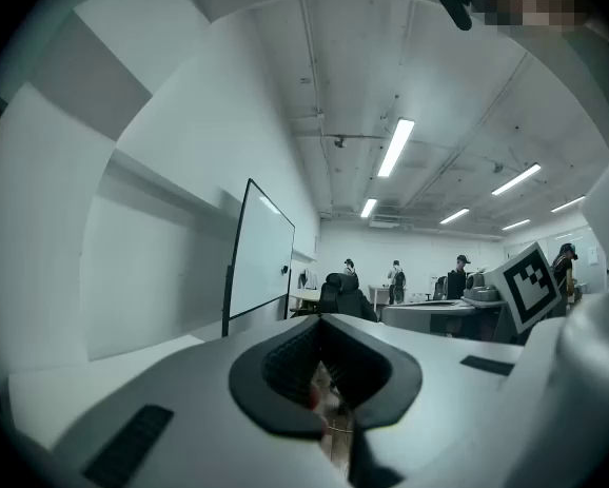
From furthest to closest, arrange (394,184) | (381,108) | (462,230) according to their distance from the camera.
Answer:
(462,230)
(394,184)
(381,108)

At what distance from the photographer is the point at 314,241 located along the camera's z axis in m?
4.393

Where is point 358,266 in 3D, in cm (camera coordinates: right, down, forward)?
(167.5, 69.3, 472.5)

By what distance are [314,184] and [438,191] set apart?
10.582 ft

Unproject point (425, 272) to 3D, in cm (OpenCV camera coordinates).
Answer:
(379.2, 92.4, 421.4)

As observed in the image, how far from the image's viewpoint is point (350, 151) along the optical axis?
2508mm

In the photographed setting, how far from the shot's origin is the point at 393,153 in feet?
6.116

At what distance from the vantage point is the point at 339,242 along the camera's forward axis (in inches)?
196.15

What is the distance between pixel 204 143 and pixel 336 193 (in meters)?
3.656

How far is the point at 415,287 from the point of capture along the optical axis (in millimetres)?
4212

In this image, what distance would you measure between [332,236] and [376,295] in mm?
2297

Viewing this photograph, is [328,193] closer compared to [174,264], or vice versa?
[174,264]

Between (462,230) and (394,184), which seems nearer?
(394,184)

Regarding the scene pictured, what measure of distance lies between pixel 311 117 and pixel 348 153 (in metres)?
1.149

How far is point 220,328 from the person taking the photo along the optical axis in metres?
1.175

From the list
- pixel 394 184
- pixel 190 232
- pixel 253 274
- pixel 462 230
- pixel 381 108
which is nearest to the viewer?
pixel 190 232

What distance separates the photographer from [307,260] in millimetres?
4122

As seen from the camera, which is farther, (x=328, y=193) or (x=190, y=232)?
(x=328, y=193)

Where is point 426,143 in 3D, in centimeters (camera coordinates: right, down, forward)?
(199.4, -166.3, 193.8)

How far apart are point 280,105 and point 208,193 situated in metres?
1.541

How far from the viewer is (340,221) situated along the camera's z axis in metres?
5.127

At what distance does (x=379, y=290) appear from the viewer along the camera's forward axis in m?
4.344

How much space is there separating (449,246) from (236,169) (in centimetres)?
625.1
